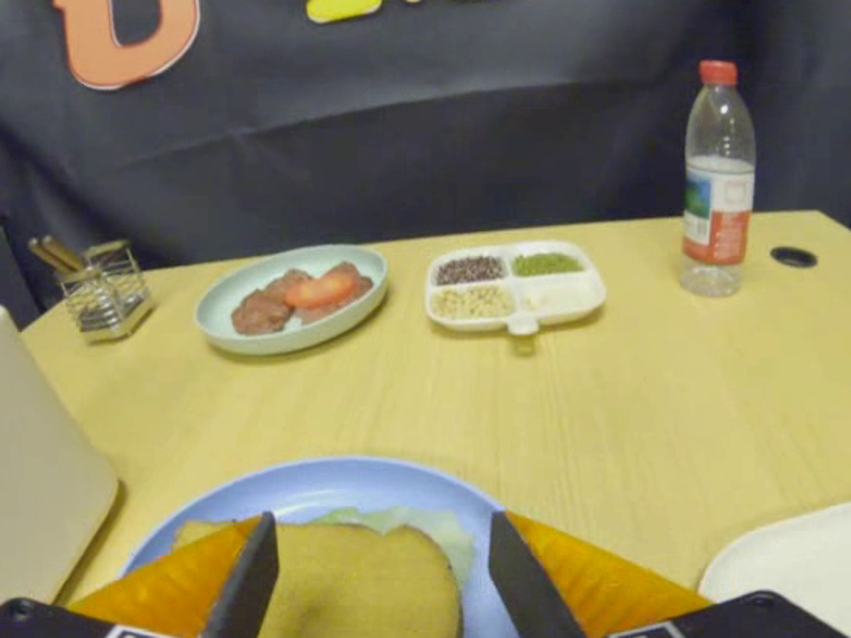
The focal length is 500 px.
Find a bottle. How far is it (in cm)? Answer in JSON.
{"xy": [718, 187], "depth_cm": 34.7}
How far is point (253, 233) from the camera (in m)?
0.793
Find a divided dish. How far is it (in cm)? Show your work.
Location: (514, 284)
Opposite edges: (422, 300), (603, 280)
Size in the image = √((603 − 422)² + (300 − 280)²) = 182 px
Real size ≈ 17.2 cm
Depth = focal length × real size ÷ size in the image = 500 × 17.2 ÷ 182 = 47.3 cm
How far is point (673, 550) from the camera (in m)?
0.200
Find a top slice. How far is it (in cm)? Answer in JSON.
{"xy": [351, 606], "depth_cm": 16.6}
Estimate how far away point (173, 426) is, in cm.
36.0
